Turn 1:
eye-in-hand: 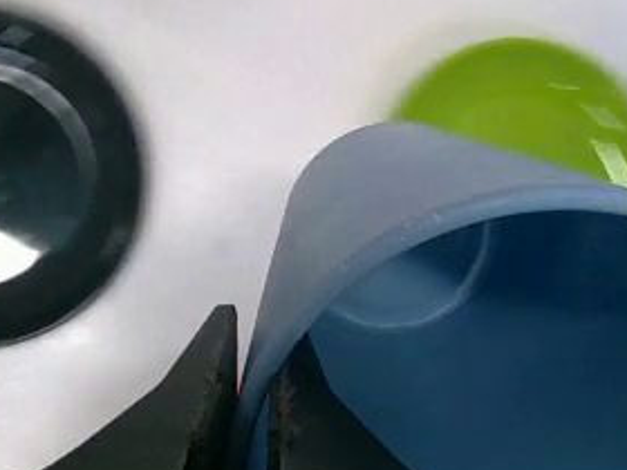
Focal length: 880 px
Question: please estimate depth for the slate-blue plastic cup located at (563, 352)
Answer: Maybe 191mm.

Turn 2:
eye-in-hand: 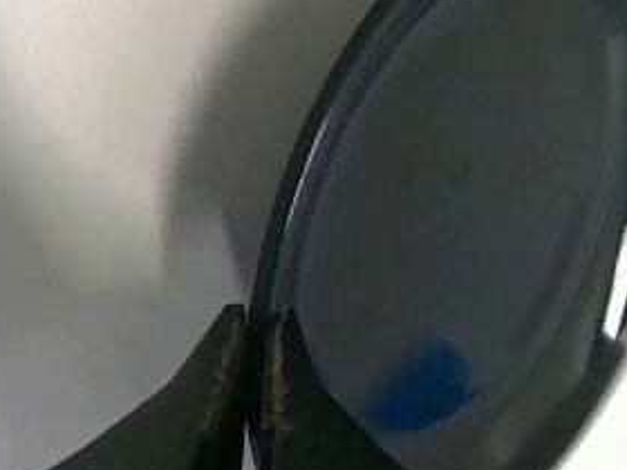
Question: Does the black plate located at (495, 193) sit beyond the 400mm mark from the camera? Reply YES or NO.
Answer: NO

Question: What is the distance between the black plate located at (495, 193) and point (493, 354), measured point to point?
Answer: 41mm

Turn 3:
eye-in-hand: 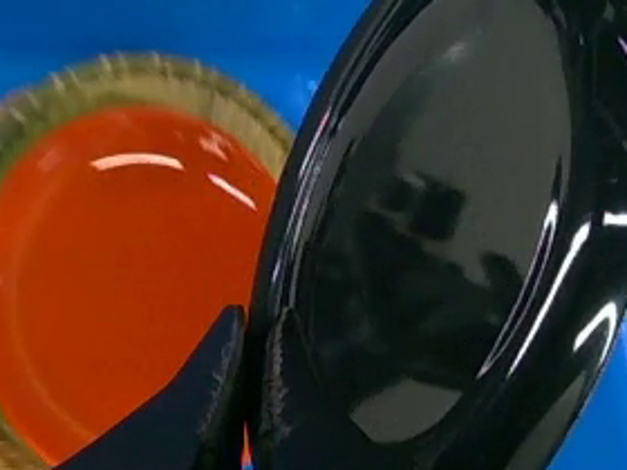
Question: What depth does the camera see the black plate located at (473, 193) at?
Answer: It's roughly 189mm from the lens.

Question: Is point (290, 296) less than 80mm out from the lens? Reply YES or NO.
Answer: NO

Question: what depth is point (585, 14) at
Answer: Close to 194mm.

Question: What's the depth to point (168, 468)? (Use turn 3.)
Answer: Looks like 80mm.

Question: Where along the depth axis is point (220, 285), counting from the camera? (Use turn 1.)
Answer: Its depth is about 399mm.

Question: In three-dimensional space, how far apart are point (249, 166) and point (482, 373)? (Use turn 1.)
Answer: Roughly 222mm in a straight line.

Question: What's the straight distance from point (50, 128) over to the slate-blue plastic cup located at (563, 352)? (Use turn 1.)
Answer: Somewhere around 264mm.

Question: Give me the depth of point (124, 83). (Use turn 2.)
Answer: 149mm from the camera.

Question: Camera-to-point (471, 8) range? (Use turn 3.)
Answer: Roughly 169mm from the viewpoint.

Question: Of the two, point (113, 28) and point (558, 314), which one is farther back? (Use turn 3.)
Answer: Point (113, 28) is the more distant one.

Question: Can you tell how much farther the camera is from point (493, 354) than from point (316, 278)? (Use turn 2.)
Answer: By about 47mm.

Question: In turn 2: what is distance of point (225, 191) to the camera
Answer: 167mm from the camera.

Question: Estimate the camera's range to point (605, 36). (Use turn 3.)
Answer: I'd estimate 200mm.

